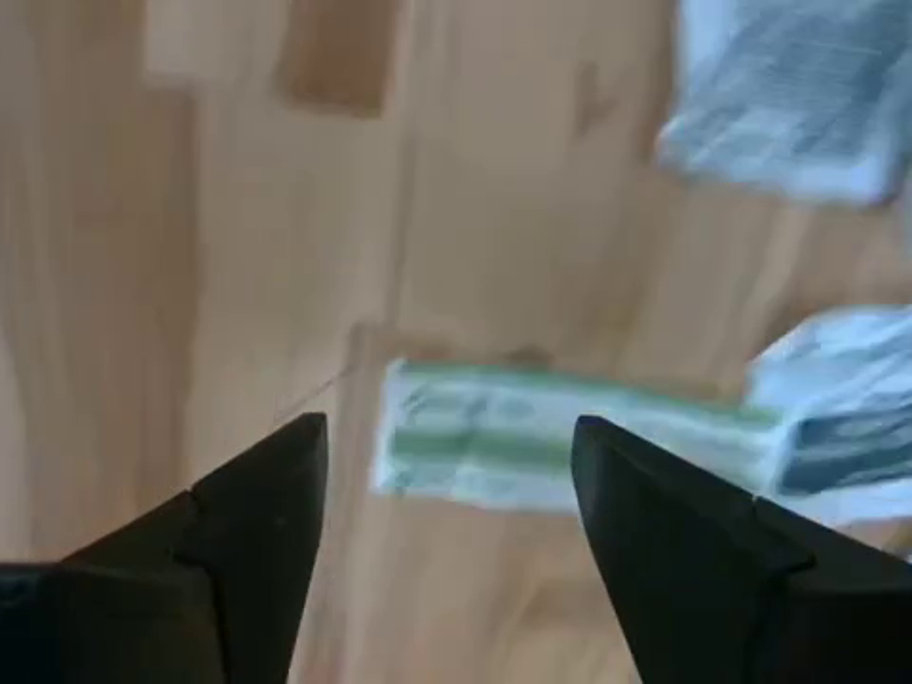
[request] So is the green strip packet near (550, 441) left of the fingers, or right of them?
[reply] right
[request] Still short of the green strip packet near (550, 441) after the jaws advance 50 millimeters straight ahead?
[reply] No
